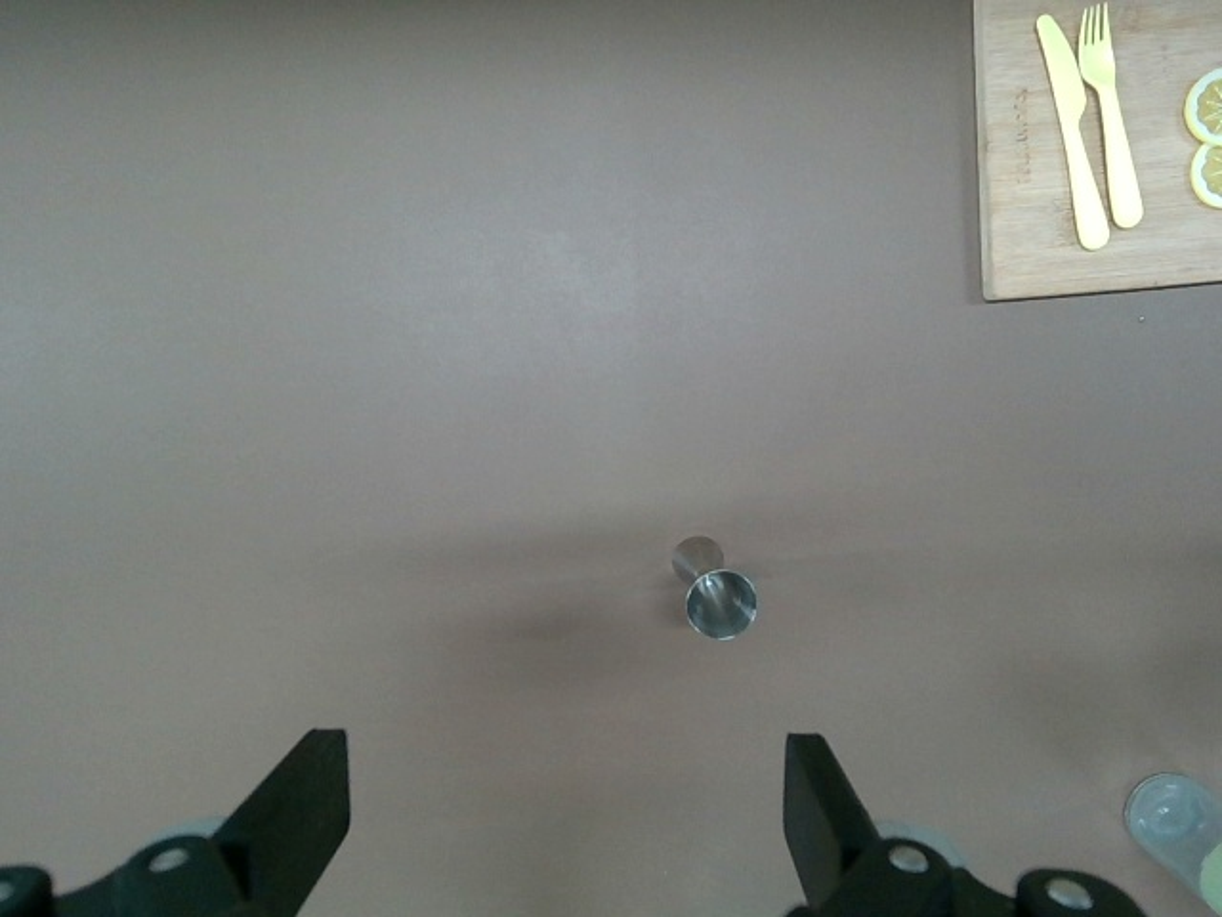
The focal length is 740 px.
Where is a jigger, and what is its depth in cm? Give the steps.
Pixel: (718, 593)
Edge pixels: (685, 609), (730, 570)
Apparent size = sqrt((730 - 685)^2 + (609 - 570)^2) = 60 px
Physical size: about 4.0 cm
Distance = focal length * physical size / apparent size = 740 * 4.0 / 60 = 49.3 cm
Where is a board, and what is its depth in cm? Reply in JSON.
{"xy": [1165, 39], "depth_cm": 53.7}
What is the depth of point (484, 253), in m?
0.565
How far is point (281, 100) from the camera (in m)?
0.548
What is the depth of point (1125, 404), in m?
0.590
